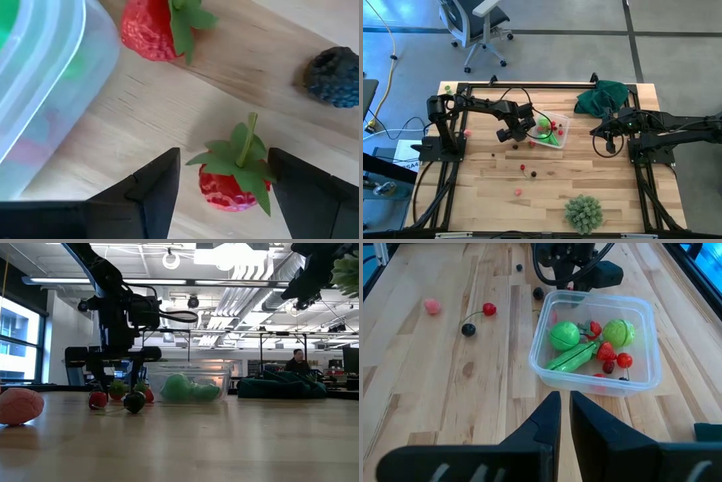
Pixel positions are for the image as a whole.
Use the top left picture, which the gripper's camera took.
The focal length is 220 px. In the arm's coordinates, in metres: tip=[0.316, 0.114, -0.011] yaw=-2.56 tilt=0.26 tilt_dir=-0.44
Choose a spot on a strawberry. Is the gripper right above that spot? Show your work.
Strawberry: at (232, 174)
Where the gripper would land: (229, 159)
Gap right in the picture ≈ 0.002 m
Gap up in the picture ≈ 0.000 m
Picture right, in the arm's axes = (cos(yaw), sin(yaw)) = (cos(-2.56), sin(-2.56)) = (-0.836, -0.549)
Picture up, in the arm's axes = (-sin(yaw), cos(yaw)) = (0.549, -0.836)
Move = gap right · picture right + gap up · picture up = 0.002 · (-0.836, -0.549) + 0.000 · (0.549, -0.836) = (-0.002, -0.001) m
Target = tip + move = (0.316, 0.114) + (-0.002, -0.001) = (0.314, 0.113) m
Length of the move = √((-0.002)² + (-0.001)²) = 0.002 m
Lined up (within 0.02 m)? 0.002 < 0.02, so yes
